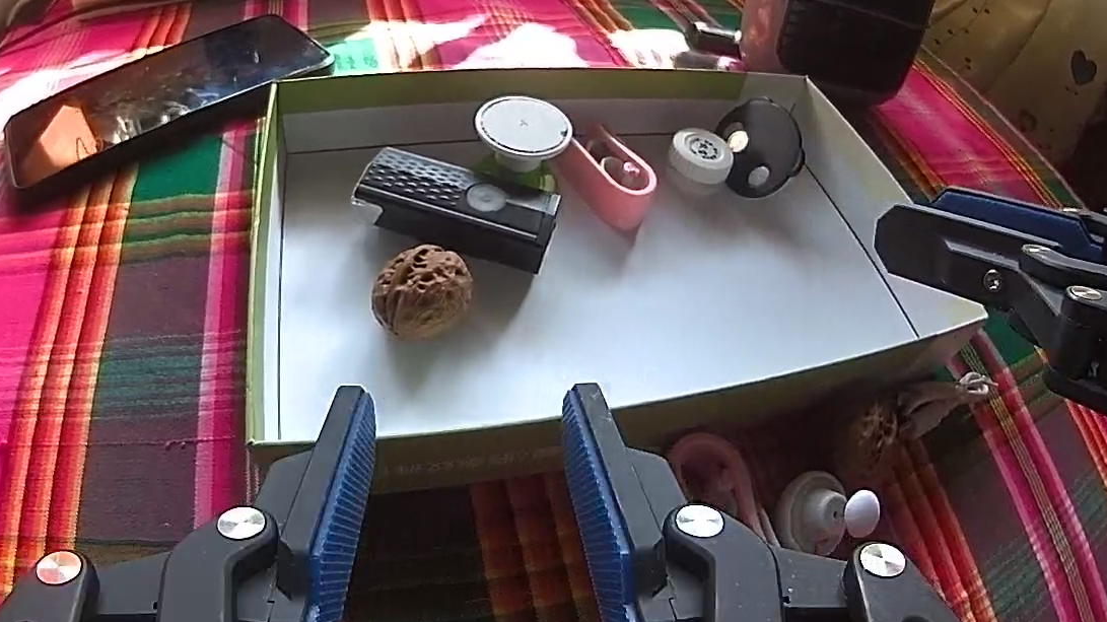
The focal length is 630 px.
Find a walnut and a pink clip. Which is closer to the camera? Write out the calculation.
Walnut: pixel (423, 288), depth ≈ 17.4 cm
Pink clip: pixel (598, 164), depth ≈ 22.6 cm
Compare the depths: 17.4 < 22.6
Answer: walnut
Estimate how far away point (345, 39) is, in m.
0.32
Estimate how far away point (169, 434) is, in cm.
16.1
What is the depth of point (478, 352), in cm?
18.7
